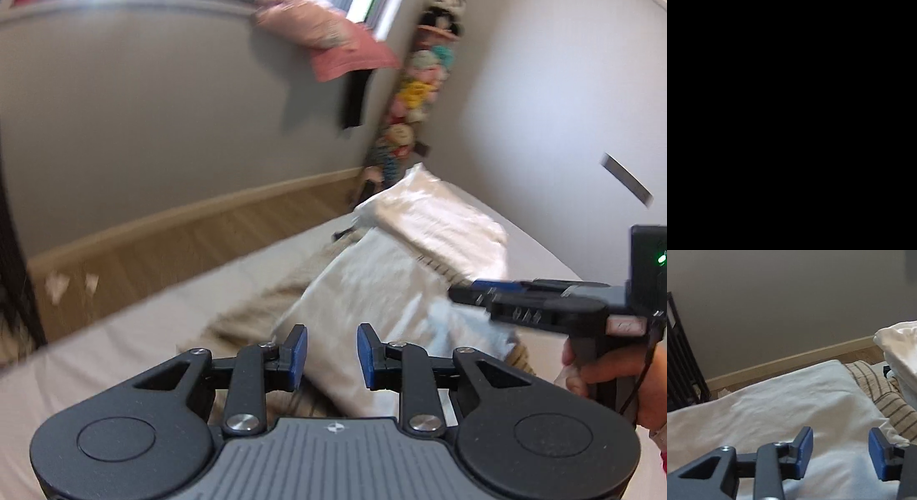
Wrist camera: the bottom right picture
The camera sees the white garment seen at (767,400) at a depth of 24 cm.
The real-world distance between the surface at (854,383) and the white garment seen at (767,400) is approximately 9 cm.
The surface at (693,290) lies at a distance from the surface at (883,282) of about 96 cm.
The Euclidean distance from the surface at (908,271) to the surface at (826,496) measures 134 cm.
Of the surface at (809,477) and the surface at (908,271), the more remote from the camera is the surface at (908,271).
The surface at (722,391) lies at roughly 132 cm from the camera.
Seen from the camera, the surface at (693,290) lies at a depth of 102 cm.
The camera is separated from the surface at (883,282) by 117 cm.
